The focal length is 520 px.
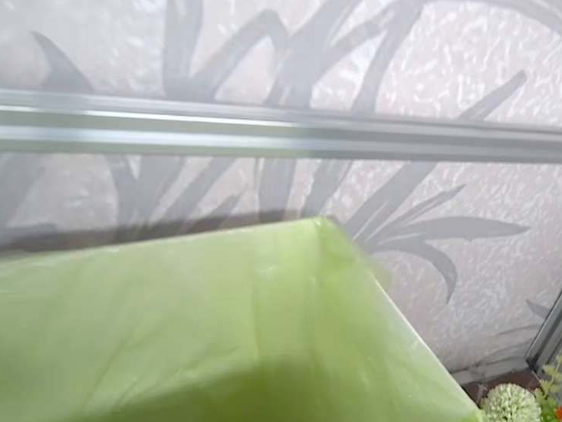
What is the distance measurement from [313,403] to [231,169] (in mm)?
217

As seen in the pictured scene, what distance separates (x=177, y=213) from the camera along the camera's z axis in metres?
0.479

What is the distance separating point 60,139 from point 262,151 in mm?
136

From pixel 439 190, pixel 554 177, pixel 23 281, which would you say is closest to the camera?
pixel 23 281

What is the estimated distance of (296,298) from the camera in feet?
1.551

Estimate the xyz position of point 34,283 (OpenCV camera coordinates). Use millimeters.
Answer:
(-150, 43, 366)

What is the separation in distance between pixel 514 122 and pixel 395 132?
177 mm

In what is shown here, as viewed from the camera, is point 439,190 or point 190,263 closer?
point 190,263

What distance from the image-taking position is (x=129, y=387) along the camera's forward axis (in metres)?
0.452

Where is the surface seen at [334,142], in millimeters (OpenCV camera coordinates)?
(49, -55, 440)

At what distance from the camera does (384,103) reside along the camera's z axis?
473mm

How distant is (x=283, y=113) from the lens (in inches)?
16.72

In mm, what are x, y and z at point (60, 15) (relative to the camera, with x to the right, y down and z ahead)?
(-135, -117, 369)

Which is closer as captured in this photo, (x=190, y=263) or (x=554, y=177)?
(x=190, y=263)

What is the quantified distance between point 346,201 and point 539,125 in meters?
0.228

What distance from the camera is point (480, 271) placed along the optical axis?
0.665 m

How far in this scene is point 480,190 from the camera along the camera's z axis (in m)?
0.577

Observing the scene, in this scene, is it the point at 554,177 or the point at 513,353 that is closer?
the point at 554,177

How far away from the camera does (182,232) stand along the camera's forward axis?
0.491m

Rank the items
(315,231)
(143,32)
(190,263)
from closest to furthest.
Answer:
(143,32)
(190,263)
(315,231)

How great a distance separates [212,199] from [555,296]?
22.88 inches

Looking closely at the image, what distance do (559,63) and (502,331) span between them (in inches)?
16.60

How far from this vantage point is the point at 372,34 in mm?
430
